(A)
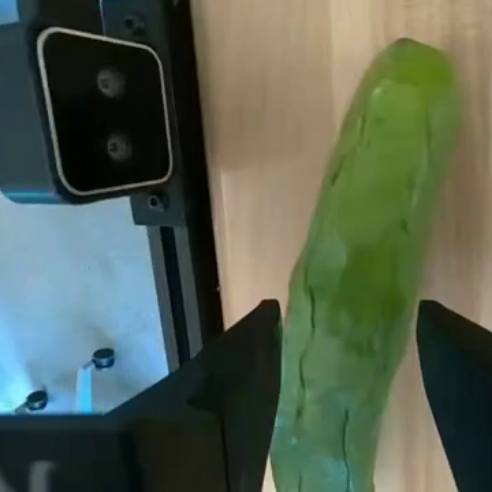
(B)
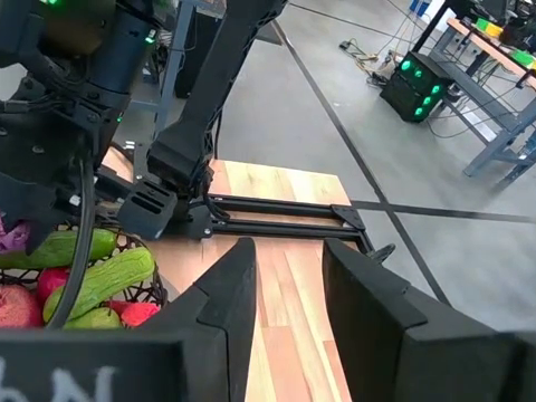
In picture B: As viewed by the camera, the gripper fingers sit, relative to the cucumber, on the right.
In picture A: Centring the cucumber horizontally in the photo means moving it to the left.
